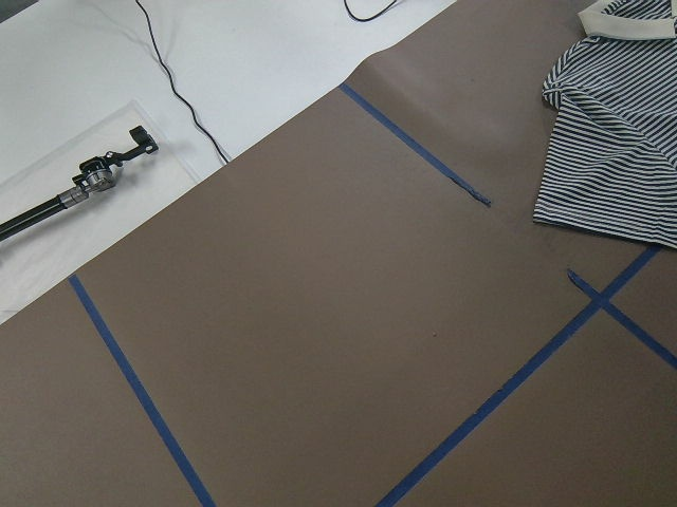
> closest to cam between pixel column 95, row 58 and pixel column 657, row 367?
pixel column 657, row 367
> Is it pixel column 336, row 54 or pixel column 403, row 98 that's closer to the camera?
pixel column 403, row 98
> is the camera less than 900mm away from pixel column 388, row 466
Yes
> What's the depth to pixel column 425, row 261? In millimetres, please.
519
